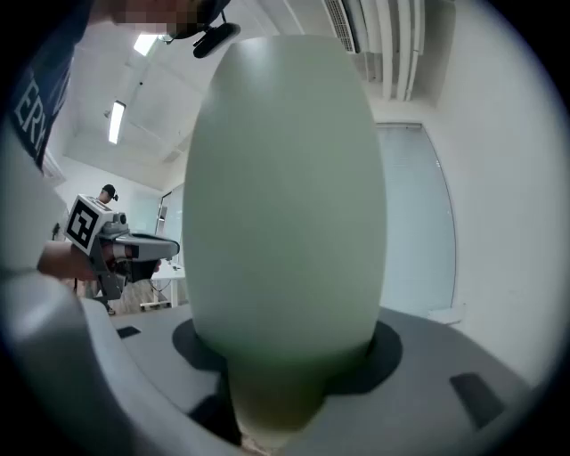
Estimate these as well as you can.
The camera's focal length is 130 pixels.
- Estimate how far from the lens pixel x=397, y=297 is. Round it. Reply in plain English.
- Maybe 27 inches.
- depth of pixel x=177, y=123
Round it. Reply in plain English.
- I'd say 72 inches.
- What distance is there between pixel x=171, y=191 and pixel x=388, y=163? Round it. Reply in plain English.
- Roughly 157 inches in a straight line.
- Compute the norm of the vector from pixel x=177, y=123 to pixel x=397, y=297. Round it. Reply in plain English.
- Close to 157 inches.
